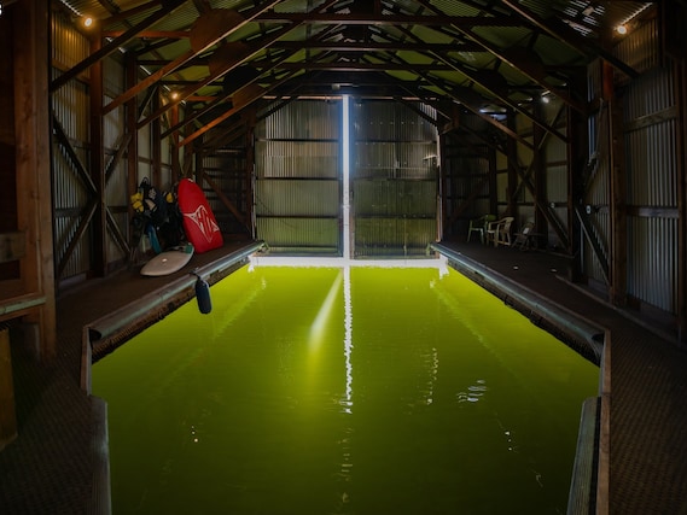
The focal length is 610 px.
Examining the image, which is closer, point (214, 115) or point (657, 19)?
point (657, 19)

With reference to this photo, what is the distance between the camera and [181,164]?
44.7 feet

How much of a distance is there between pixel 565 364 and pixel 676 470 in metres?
2.87

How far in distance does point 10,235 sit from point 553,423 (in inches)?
154

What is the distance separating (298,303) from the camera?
356 inches

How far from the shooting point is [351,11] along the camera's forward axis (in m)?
11.3

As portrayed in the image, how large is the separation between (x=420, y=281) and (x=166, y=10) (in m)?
6.54

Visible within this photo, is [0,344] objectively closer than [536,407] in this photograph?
Yes

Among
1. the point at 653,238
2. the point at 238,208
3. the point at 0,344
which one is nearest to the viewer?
the point at 0,344

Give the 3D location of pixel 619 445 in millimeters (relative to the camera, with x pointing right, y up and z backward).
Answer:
(1377, -938, -3082)

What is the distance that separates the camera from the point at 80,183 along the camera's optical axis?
801 cm

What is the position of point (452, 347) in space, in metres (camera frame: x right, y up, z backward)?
(1.12, -0.94, -6.37)

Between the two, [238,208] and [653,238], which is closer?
[653,238]

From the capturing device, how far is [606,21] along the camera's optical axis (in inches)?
269

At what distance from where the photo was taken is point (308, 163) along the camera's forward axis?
14800mm

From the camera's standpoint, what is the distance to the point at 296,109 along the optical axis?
14725mm

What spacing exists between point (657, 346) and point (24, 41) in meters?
5.25

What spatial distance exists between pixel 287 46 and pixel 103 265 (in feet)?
14.8

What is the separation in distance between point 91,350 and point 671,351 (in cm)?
460

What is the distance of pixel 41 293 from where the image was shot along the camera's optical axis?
4429 millimetres

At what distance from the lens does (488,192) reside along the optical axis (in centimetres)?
1447

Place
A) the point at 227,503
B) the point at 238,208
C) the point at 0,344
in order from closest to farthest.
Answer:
the point at 227,503 < the point at 0,344 < the point at 238,208

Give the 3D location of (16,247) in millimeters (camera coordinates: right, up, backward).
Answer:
(-2275, 67, -4232)
